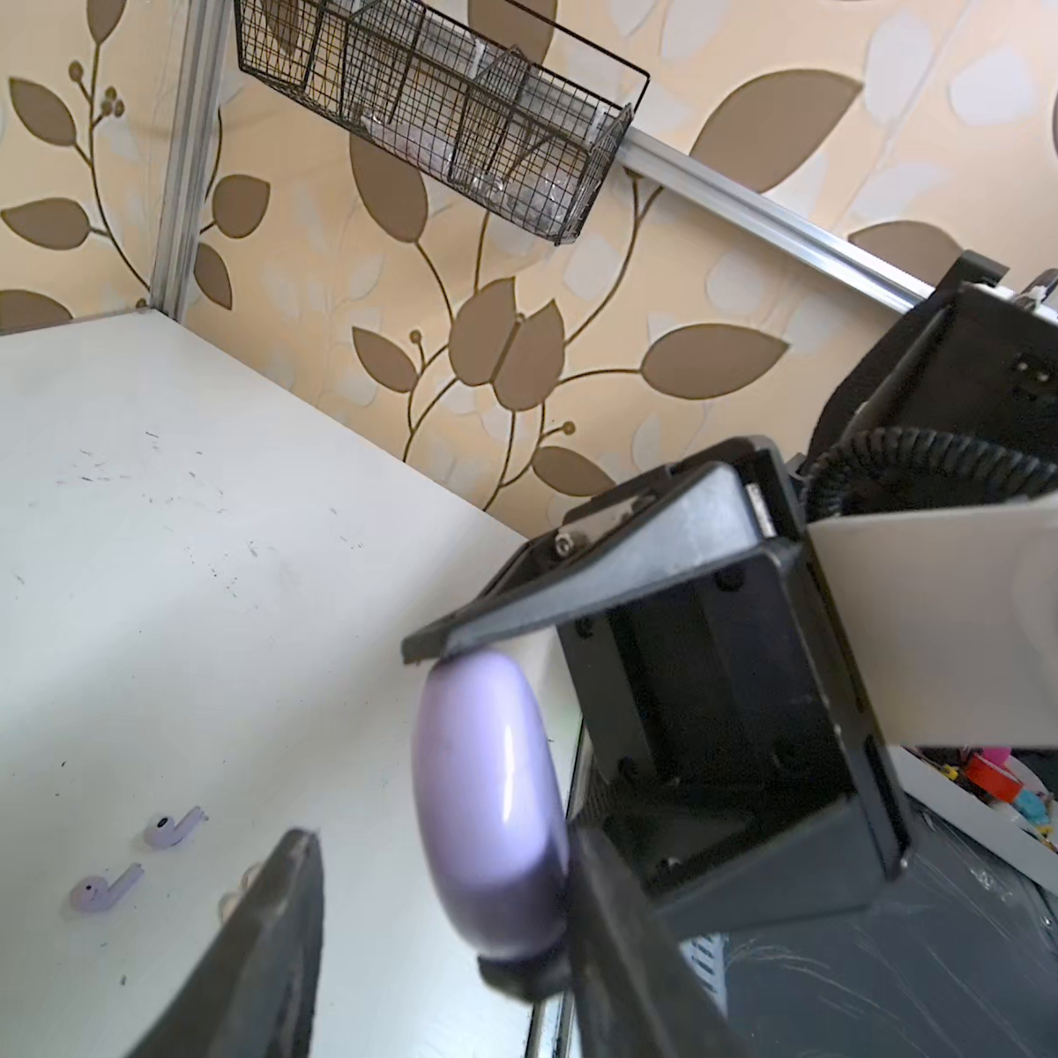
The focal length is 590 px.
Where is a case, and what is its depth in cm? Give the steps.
Pixel: (489, 805)
Endpoints: (422, 844), (564, 815)
Size in the image = √((564 - 422)² + (844 - 815)²) = 145 px
Physical size ≈ 2.4 cm
Depth = focal length · physical size / size in the image = 590 · 2.4 / 145 = 9.8 cm
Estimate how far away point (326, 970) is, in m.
0.319
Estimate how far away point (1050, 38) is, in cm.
50.0
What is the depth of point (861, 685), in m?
0.136
